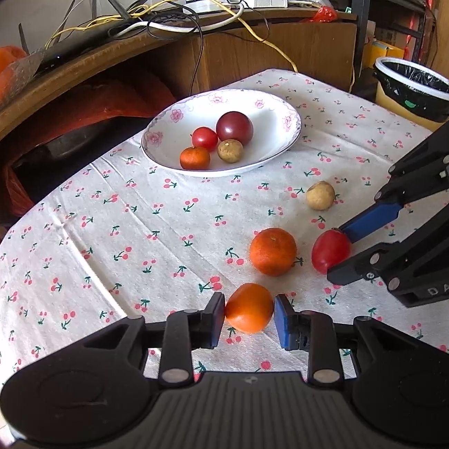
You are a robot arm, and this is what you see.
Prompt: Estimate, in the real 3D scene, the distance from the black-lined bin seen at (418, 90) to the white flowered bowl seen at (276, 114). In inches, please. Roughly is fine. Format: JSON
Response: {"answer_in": 16}

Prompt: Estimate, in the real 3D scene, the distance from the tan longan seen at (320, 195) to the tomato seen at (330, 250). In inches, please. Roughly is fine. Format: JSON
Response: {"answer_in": 2}

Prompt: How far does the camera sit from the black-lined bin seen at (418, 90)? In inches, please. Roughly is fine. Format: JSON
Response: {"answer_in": 16}

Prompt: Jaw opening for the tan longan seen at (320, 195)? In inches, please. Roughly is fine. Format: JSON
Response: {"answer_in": 1}

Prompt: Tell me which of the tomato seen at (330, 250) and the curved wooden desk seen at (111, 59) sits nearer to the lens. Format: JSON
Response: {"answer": "tomato"}

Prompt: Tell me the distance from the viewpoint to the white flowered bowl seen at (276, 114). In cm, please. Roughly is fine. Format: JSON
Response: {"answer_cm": 29}

